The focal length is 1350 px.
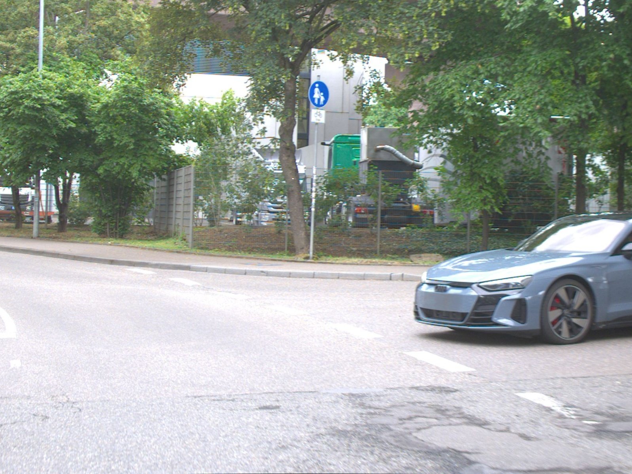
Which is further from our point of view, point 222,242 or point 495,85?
point 222,242

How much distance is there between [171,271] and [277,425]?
18.2 meters

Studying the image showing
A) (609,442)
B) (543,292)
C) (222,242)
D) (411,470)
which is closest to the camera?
(411,470)

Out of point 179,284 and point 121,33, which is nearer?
point 179,284

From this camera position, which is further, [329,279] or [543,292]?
[329,279]

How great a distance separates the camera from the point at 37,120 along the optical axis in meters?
38.3

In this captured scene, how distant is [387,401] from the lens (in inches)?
419

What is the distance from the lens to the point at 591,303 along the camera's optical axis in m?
14.5

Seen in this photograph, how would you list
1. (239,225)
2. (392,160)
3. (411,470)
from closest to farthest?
1. (411,470)
2. (239,225)
3. (392,160)

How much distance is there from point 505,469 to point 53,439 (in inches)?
116

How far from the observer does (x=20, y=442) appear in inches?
347

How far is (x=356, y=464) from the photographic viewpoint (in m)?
8.06

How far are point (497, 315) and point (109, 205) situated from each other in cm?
2871

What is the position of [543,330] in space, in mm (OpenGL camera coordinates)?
(2371, -967, -14144)

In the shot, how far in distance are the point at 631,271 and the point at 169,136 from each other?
26.8m

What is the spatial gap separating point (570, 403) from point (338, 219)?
25854 mm

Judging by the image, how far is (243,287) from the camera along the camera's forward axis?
77.0 feet

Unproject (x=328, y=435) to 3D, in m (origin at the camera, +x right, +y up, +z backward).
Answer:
(0.08, -1.31, -8.98)

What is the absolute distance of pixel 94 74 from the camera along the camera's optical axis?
1661 inches

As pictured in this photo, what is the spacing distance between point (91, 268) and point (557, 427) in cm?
2049

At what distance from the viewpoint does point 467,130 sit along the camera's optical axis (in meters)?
29.9

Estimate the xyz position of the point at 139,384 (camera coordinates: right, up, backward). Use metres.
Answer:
(-1.53, -1.28, -11.75)

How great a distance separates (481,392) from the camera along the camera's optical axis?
1107 centimetres
